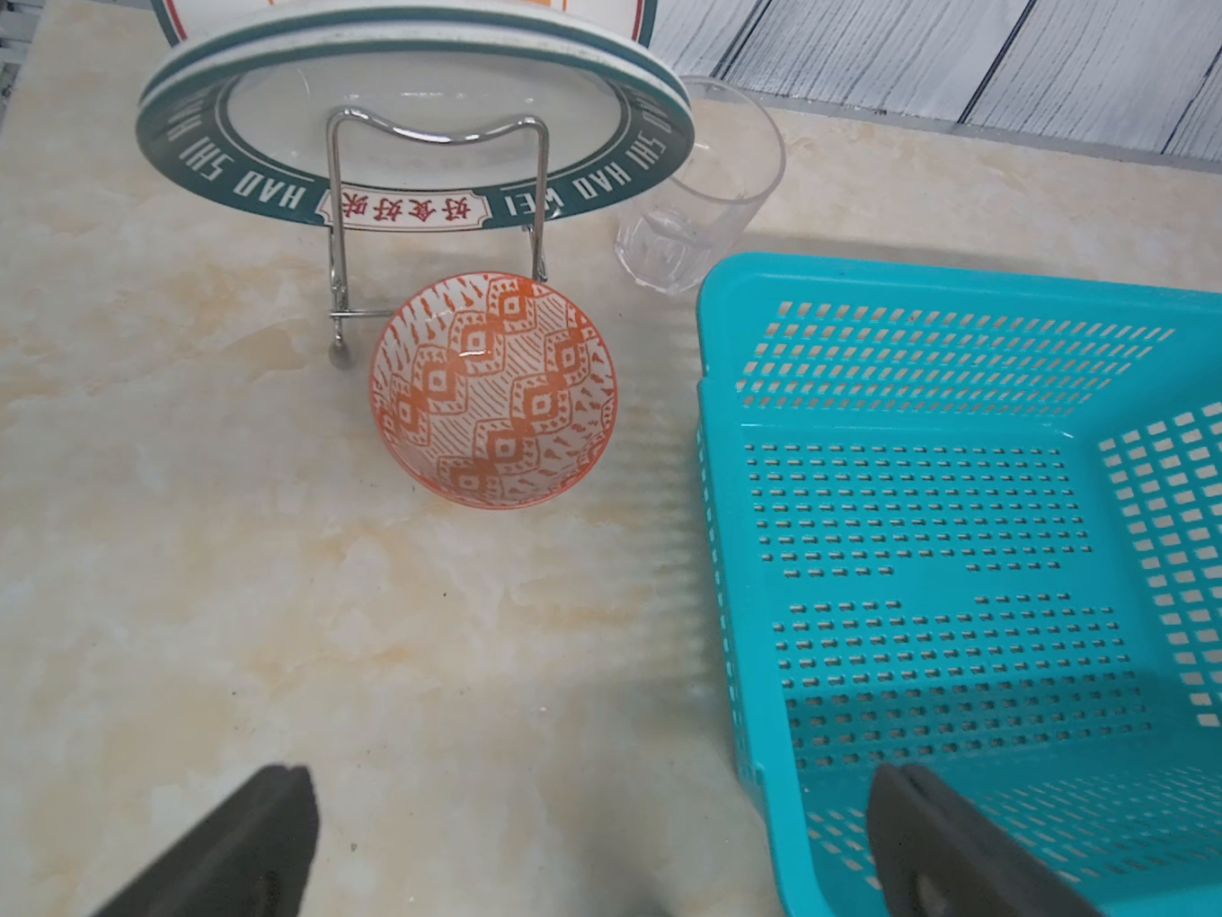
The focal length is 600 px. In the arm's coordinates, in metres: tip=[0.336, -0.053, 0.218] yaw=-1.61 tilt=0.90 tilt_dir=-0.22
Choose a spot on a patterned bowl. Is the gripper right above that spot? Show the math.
Patterned bowl: pixel (492, 391)
Where the gripper would land: (481, 741)
Offset right in the image ≈ -0.003 m
Offset up in the image ≈ 0.163 m
Image right, in the arm's axes = (cos(yaw), sin(yaw)) = (cos(-1.61), sin(-1.61)) = (-0.039, -0.999)
Image up, in the arm's axes = (-sin(yaw), cos(yaw)) = (0.999, -0.039)
Move = offset right * image right + offset up * image up = -0.003 * (-0.039, -0.999) + 0.163 * (0.999, -0.039) = (0.163, -0.003) m
Goal = tip + move = (0.336, -0.053) + (0.163, -0.003) = (0.499, -0.056) m
Length of the move = sqrt(0.163^2 + (-0.003)^2) = 0.163 m
Lined up (within 0.02 m)? 0.163 >= 0.02, so no
